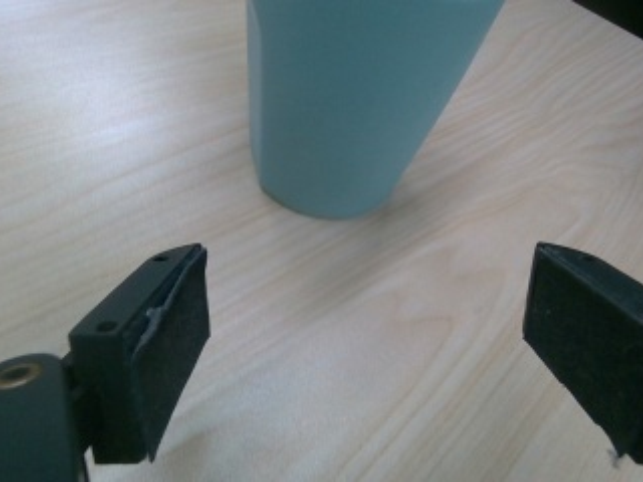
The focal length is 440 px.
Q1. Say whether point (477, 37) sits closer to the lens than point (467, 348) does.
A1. Yes.

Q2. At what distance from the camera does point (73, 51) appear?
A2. 22.8 cm.

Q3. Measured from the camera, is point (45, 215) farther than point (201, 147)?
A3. No.

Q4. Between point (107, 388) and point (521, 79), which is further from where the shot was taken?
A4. Point (521, 79).

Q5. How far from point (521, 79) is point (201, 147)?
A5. 24.6 cm.

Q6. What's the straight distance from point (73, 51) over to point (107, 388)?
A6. 22.7 cm.

